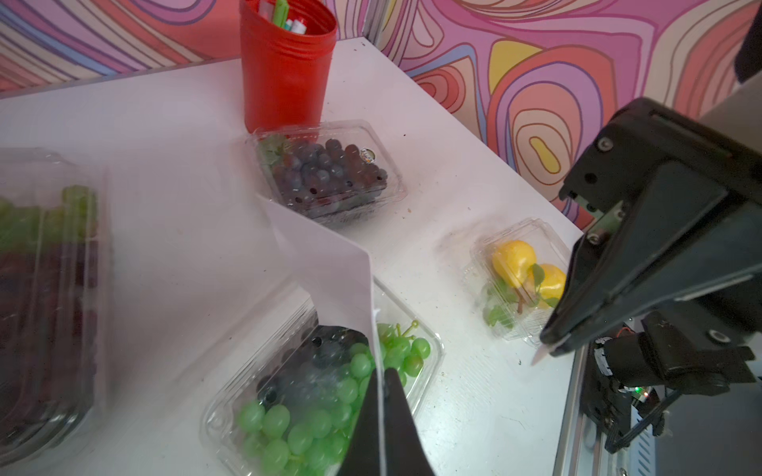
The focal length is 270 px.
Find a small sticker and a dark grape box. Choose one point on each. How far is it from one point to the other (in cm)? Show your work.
Small sticker: at (369, 156), depth ≈ 34.6 cm
Dark grape box: at (329, 169), depth ≈ 31.5 cm
Offset across the image ≈ 5.1 cm
Depth offset = 34.6 - 31.5 = 3.1 cm
Straight-line distance = √(offset across the image² + depth offset²) = √(5.1² + 3.1²) = 6.0 cm
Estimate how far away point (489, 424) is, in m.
0.302
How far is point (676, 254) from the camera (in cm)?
9.9
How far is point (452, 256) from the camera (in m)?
0.407
